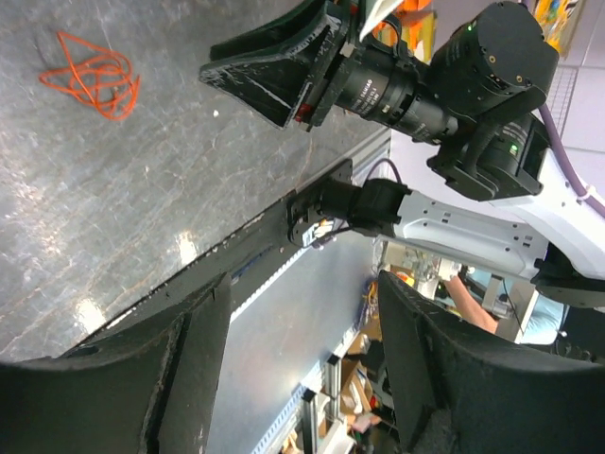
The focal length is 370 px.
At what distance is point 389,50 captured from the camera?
279 mm

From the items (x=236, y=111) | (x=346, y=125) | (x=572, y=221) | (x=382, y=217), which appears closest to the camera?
(x=572, y=221)

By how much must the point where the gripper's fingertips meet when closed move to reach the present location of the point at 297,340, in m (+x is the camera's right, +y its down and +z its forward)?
(-0.019, 0.201, 0.574)

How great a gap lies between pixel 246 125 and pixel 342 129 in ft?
0.830

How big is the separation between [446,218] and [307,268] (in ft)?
0.877

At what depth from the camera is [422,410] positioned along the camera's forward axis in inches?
3.48

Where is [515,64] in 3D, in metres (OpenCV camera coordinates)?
(0.126, -0.099, 0.224)

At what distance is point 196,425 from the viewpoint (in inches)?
3.87

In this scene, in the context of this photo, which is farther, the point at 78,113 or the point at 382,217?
the point at 382,217

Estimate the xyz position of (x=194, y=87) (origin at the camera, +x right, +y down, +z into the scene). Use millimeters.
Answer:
(-111, -137, 360)

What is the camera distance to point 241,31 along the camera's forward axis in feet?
1.282

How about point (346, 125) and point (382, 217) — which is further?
point (346, 125)

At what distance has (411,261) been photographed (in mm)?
1032

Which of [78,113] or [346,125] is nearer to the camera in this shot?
[78,113]

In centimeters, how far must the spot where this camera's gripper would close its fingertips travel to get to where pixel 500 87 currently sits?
18.0

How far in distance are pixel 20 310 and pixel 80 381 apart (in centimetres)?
30.4

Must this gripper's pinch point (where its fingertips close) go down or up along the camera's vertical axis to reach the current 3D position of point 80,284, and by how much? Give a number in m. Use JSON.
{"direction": "down", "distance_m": 0.029}

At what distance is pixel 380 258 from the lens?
1.042 metres

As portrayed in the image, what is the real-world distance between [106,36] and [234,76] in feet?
0.333

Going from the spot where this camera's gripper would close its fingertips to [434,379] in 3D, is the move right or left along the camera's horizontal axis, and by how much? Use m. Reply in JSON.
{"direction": "right", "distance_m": 0.030}

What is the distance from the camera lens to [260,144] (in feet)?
1.539

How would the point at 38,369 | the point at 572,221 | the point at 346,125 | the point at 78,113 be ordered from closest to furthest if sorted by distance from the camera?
the point at 38,369
the point at 78,113
the point at 572,221
the point at 346,125

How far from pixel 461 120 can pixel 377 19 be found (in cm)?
10.5

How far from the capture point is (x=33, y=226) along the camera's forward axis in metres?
0.273

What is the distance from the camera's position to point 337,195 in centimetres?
60.4

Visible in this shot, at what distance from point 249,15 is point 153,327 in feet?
1.302

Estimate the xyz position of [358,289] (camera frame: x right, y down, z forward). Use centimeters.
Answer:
(13.0, 16.1, 96.1)
